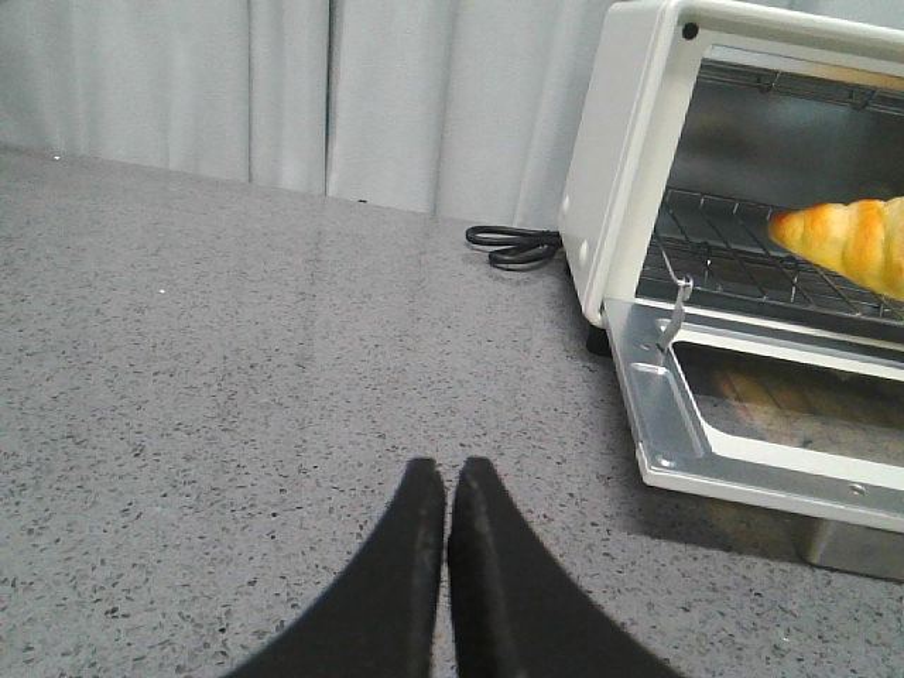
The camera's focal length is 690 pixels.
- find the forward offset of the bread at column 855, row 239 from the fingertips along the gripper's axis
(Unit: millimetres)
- 262 mm
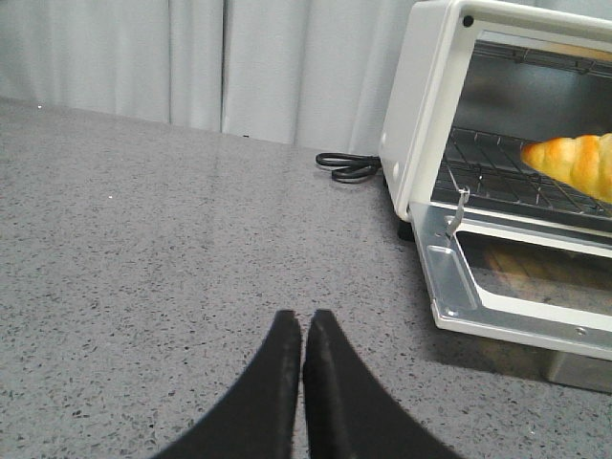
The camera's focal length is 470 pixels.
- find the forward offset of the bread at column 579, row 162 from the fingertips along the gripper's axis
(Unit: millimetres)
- 263 mm
